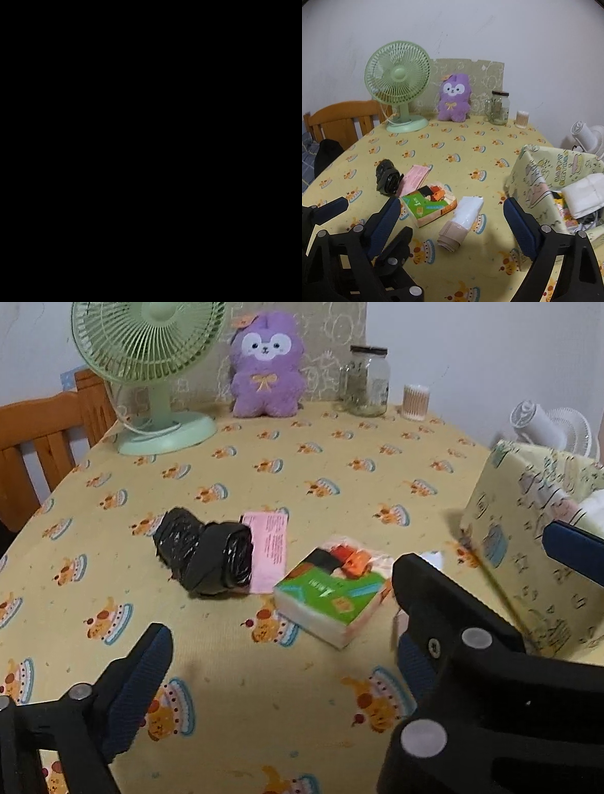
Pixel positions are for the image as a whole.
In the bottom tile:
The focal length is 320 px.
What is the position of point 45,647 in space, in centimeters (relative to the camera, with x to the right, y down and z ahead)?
(-17.9, 7.2, 16.1)

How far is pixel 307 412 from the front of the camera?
1.875 ft

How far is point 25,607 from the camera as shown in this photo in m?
0.184

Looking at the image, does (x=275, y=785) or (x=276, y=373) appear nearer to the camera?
(x=275, y=785)

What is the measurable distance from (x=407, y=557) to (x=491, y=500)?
0.564 ft

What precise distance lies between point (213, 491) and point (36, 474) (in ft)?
2.117

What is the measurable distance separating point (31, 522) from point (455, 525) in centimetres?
47.8

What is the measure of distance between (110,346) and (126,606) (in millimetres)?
304

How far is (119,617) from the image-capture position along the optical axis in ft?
0.626

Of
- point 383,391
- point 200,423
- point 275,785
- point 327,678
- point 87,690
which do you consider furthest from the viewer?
point 383,391

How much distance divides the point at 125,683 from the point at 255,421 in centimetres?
52.7

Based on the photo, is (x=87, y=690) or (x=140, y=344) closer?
(x=87, y=690)

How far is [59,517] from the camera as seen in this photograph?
0.282 metres

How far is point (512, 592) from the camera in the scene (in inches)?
7.81

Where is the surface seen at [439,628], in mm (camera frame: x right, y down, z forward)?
(36, 21, 75)

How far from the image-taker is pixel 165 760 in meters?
0.122

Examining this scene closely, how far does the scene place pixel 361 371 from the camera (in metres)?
0.516

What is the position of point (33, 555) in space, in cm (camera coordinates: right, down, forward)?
(-26.8, 0.9, 23.2)

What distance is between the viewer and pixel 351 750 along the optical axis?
5.30 inches

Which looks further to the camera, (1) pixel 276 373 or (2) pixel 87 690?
(1) pixel 276 373

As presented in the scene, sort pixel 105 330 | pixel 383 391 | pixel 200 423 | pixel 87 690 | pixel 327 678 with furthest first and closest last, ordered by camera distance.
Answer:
pixel 383 391, pixel 200 423, pixel 105 330, pixel 327 678, pixel 87 690

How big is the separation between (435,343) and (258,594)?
72.7cm

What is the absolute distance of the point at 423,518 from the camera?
297 millimetres
